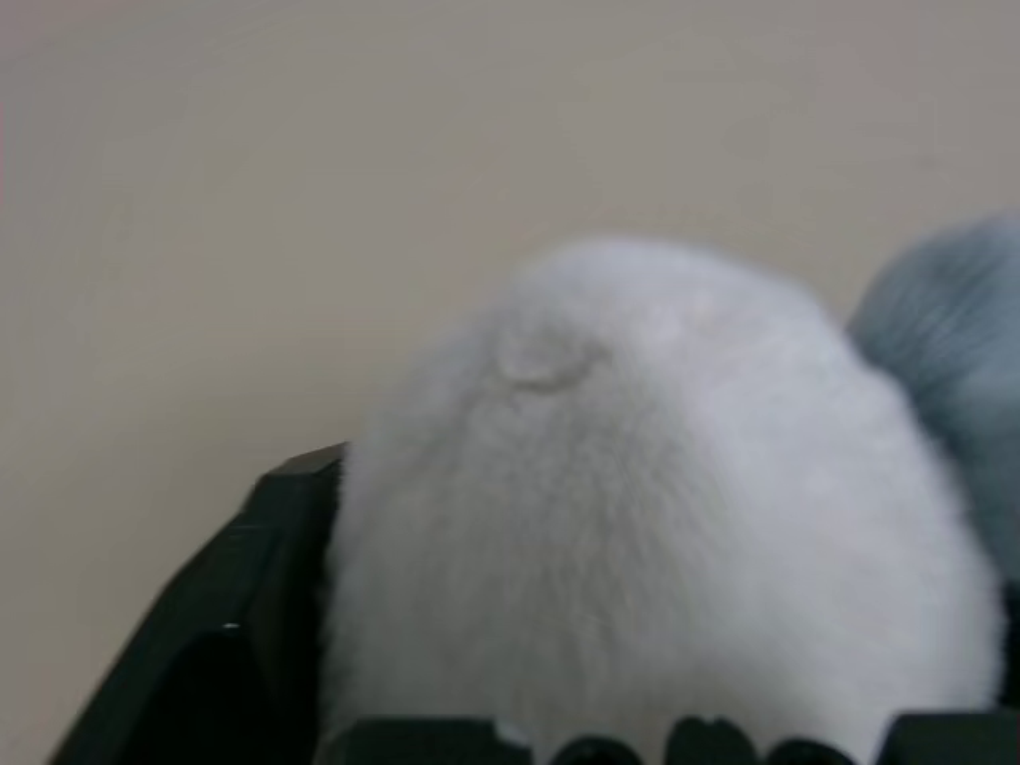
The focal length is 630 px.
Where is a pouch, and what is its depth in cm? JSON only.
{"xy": [638, 510], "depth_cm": 5.8}
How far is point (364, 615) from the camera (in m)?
0.07
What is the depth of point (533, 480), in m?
0.06
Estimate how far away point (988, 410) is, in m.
0.07
